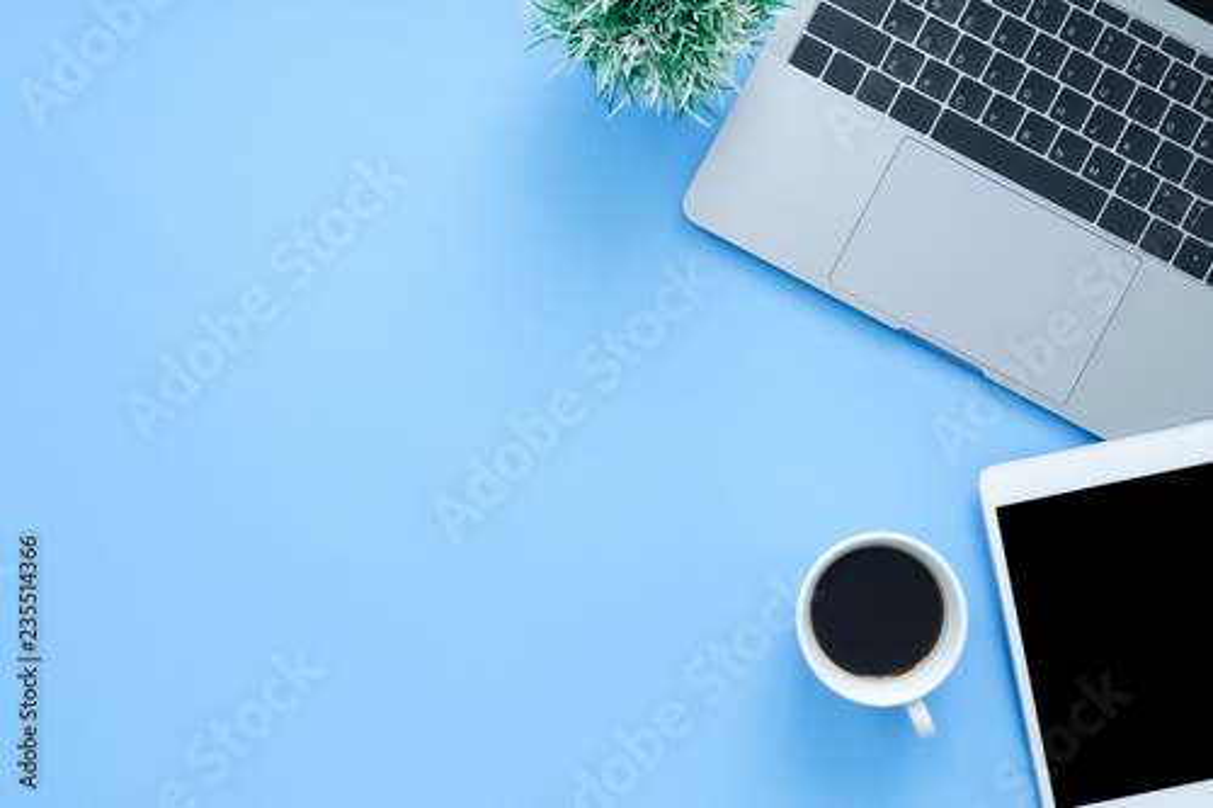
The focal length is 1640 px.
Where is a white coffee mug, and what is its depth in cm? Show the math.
Position in the image: (923, 668)
Endpoints: (867, 535), (920, 736)
Size in the image = sqrt((920 - 867)^2 + (736 - 535)^2) = 208 px
True size: about 10.3 cm
Depth = focal length * true size / size in the image = 1640 * 10.3 / 208 = 81.2 cm
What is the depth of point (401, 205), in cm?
84.9
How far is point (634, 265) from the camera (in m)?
0.845
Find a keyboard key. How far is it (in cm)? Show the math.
Position in the image: (1020, 166)
Endpoints: (937, 124), (1100, 207)
Size in the image = sqrt((1100 - 937)^2 + (207 - 124)^2) = 183 px
True size: about 9.1 cm
Depth = focal length * true size / size in the image = 1640 * 9.1 / 183 = 81.6 cm
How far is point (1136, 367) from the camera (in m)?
0.822
